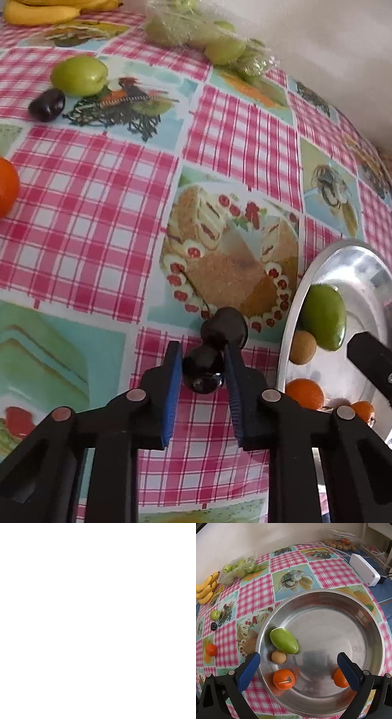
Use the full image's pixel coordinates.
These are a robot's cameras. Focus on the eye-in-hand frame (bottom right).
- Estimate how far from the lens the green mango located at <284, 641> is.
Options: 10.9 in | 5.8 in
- 5.8 in
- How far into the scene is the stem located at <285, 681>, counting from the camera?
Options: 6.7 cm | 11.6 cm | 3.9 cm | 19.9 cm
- 11.6 cm
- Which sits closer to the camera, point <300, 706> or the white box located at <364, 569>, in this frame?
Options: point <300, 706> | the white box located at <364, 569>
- point <300, 706>
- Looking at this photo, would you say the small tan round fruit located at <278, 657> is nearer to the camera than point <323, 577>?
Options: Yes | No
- Yes
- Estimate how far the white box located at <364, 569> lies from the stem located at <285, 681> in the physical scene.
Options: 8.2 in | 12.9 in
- 12.9 in
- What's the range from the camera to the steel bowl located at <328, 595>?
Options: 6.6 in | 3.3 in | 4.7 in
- 6.6 in
